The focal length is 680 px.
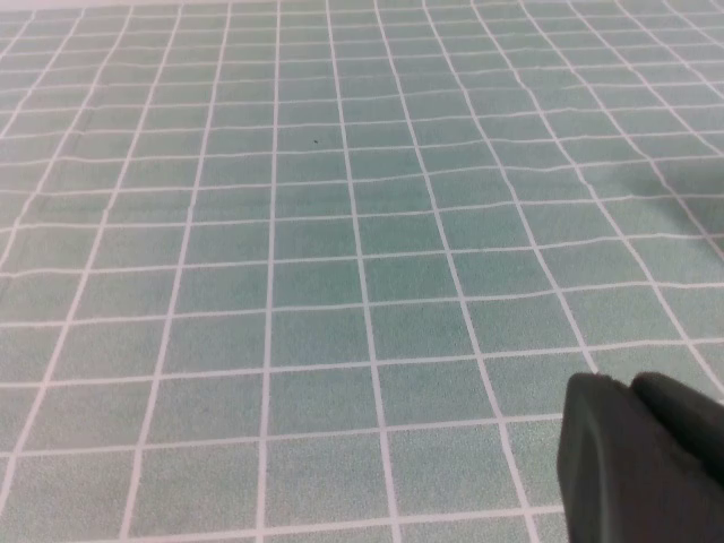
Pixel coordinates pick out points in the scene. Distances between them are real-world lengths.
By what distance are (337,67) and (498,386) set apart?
1.206 ft

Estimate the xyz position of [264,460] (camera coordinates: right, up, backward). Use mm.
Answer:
(-37, -70, -267)

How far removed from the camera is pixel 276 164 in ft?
1.473

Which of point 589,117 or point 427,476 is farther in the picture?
point 589,117

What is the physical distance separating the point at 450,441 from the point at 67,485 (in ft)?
0.486

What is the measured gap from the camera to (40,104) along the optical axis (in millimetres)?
532

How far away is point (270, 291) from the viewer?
0.347 metres

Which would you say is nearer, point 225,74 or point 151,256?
point 151,256

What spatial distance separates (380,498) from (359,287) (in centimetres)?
12.2

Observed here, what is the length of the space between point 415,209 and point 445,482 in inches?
7.36

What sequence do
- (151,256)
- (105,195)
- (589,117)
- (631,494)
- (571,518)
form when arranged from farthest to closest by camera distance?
(589,117) → (105,195) → (151,256) → (571,518) → (631,494)

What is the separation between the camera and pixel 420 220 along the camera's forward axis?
39.3 cm

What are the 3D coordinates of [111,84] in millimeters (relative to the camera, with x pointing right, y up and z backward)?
(-200, 161, -559)

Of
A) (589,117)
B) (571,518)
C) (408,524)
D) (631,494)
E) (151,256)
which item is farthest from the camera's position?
(589,117)

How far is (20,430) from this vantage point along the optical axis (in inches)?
11.13

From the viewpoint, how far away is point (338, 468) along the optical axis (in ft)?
0.864

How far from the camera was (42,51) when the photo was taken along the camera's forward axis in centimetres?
62.2

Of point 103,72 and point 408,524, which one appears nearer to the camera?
point 408,524

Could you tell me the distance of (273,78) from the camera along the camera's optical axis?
1.838 feet

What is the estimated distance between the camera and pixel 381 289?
346mm

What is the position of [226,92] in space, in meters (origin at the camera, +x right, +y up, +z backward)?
(-0.103, 0.150, -0.541)

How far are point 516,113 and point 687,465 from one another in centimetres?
44.5

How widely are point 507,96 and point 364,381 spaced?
0.309 meters
